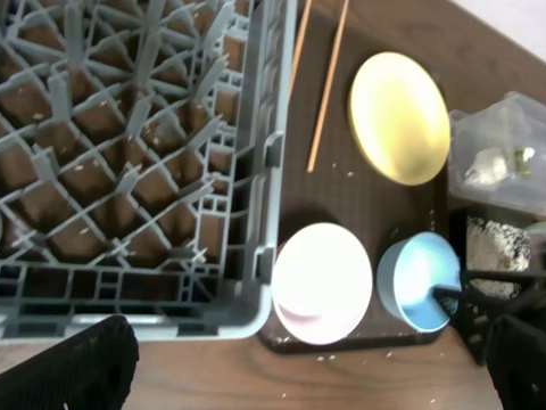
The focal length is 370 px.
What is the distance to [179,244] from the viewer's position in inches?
13.92

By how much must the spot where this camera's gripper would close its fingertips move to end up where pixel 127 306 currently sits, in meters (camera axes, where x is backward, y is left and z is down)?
(-0.225, 0.128, 0.051)

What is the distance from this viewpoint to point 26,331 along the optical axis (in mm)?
227

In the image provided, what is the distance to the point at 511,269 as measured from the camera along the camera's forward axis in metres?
0.587

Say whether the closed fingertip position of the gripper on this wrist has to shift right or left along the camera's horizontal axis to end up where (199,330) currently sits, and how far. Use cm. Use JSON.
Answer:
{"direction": "left", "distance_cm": 6.0}

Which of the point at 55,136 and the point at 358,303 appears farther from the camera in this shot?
the point at 358,303

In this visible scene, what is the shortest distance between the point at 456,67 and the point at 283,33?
405 millimetres

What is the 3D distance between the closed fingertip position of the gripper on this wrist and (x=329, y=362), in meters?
0.356

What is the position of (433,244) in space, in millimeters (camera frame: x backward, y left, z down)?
(-457, -207, 50)

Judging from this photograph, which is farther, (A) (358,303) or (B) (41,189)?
(A) (358,303)

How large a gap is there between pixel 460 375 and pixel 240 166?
435 millimetres

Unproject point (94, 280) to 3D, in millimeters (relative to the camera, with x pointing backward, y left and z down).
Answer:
(-316, 145, 62)

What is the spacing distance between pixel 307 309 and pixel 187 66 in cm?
28.1

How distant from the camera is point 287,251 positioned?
391mm

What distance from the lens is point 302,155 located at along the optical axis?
0.431 meters

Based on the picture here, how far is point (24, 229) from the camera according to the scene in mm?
297

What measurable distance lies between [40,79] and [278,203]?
8.57 inches

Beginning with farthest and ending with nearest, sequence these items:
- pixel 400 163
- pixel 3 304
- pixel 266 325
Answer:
pixel 400 163, pixel 266 325, pixel 3 304

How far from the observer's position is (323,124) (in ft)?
1.475

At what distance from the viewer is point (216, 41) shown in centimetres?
38.7

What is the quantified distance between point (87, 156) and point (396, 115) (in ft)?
1.263

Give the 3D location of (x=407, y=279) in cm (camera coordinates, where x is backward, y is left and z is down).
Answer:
(-46.6, -17.5, 9.7)

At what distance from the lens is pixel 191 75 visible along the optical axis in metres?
0.370

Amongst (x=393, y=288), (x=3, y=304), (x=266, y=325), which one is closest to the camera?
(x=3, y=304)

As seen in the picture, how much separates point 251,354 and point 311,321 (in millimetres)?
70

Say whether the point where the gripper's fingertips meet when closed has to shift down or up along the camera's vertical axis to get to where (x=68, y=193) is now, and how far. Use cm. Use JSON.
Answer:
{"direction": "up", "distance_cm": 4.4}

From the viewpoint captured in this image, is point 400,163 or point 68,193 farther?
point 400,163
